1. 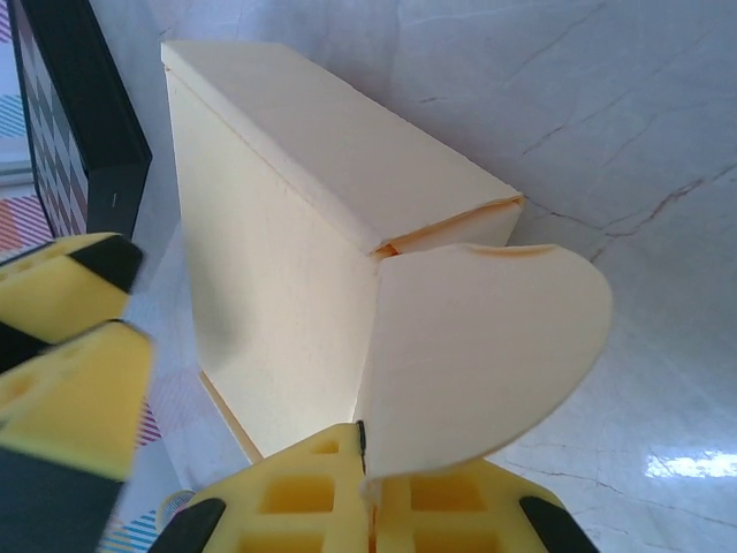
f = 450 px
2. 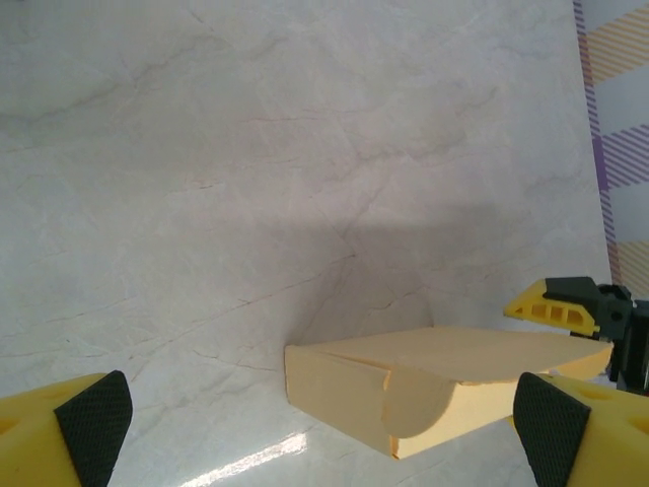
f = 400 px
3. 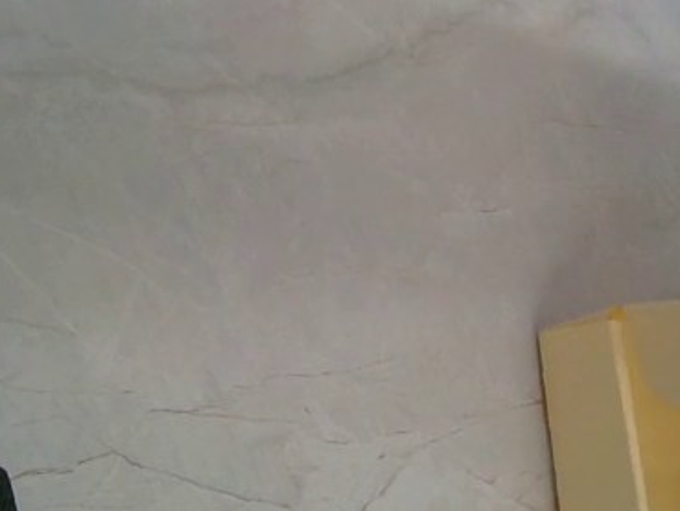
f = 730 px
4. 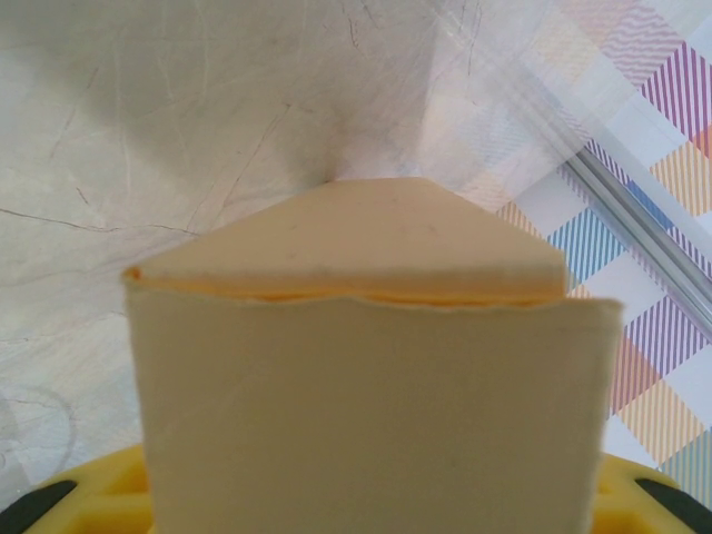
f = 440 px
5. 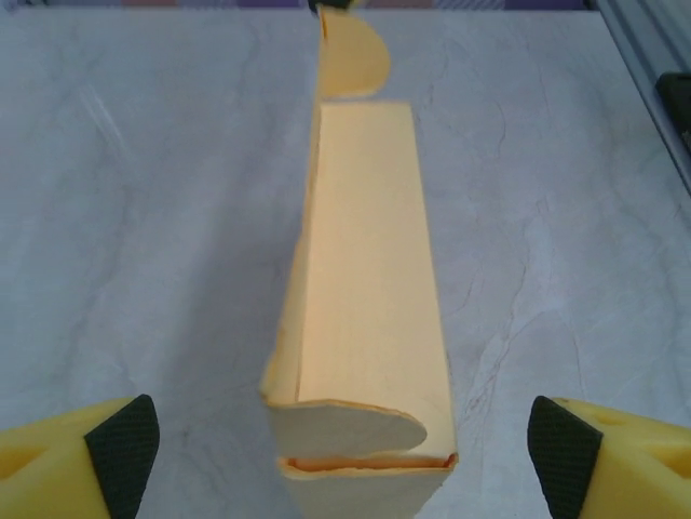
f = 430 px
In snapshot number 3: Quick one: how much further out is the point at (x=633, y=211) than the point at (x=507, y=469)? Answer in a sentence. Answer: It's 6.5 cm deeper.
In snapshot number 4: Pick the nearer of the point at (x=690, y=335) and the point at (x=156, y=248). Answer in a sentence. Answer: It's the point at (x=156, y=248).
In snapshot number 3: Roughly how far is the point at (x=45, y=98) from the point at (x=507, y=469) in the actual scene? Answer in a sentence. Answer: I'd say 21.2 cm.
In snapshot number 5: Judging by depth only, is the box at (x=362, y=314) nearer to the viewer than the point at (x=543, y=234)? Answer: yes
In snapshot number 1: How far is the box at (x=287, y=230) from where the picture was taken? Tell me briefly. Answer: Estimated at 10.0 cm.
